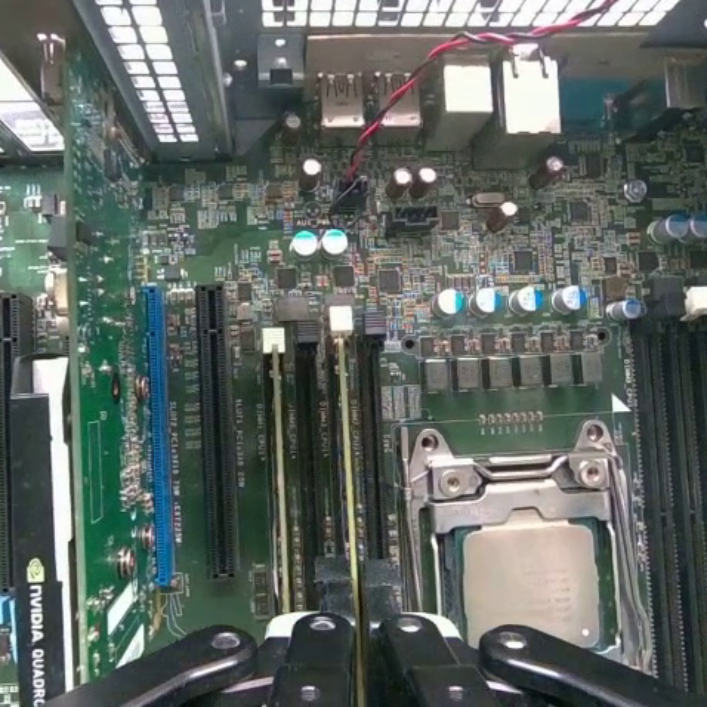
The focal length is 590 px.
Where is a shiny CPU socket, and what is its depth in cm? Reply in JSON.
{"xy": [530, 567], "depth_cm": 18.4}
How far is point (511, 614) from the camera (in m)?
0.18
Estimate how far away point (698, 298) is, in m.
0.18
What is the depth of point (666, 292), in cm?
19.1
